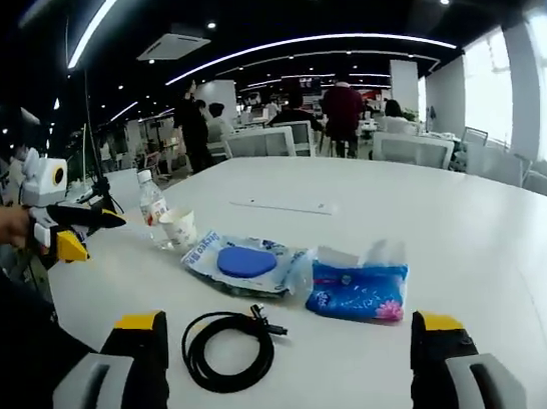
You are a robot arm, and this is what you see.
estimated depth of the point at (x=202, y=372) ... 7.1in
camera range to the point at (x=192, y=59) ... 150.5in
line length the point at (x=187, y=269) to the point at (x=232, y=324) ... 6.7in
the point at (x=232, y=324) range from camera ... 9.6in
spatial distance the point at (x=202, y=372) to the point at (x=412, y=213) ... 21.8in
